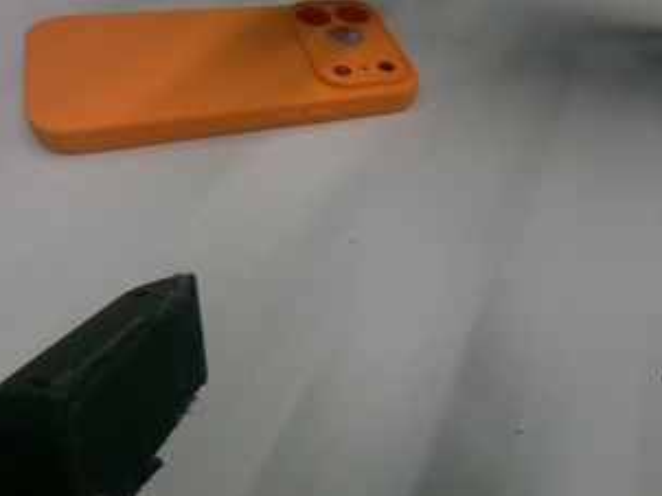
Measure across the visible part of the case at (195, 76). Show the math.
Real size ~ 15.1 cm
Endpoints: (25, 87), (412, 64)
Apparent size = sqrt((412 - 25)**2 + (87 - 64)**2) = 388 px
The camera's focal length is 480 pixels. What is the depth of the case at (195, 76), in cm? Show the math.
Depth = focal length * real size / apparent size = 480 * 15.1 / 388 = 18.7 cm
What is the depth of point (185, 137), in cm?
18.1
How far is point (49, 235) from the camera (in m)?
0.150
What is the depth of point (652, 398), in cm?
15.3
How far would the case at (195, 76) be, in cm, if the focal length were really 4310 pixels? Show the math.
Depth = focal length * real size / apparent size = 4310 * 15.1 / 388 = 167.7 cm
